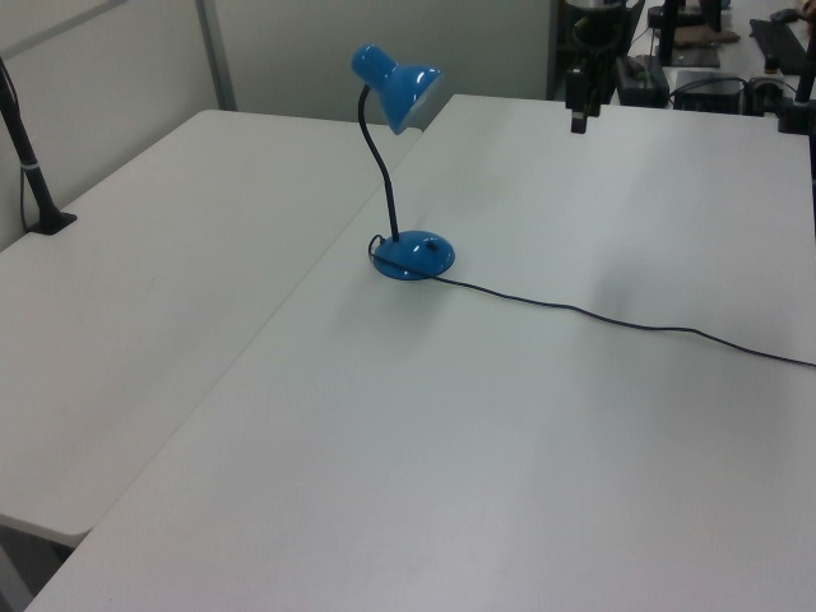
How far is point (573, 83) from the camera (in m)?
1.064
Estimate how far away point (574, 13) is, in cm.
105.1
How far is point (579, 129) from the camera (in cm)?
112.3
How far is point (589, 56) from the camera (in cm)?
106.3
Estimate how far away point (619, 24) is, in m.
1.049
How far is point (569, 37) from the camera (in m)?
1.070
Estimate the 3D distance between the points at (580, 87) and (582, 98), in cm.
1.7
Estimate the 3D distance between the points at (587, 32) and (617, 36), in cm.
4.6
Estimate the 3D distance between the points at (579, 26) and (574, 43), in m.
0.026
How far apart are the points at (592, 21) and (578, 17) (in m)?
0.020
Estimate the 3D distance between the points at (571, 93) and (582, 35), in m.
0.077
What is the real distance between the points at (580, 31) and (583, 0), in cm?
4.3
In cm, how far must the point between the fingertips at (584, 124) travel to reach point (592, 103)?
3.7
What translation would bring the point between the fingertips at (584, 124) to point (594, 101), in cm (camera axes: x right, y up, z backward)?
1.6, 3.6, -0.5
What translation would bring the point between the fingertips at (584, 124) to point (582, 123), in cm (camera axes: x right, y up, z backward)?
-1.3, -0.7, 4.0
